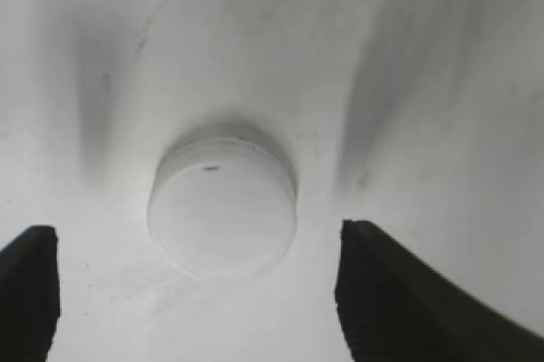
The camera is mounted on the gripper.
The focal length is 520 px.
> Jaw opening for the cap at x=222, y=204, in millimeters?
39
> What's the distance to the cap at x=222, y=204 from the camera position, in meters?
0.136
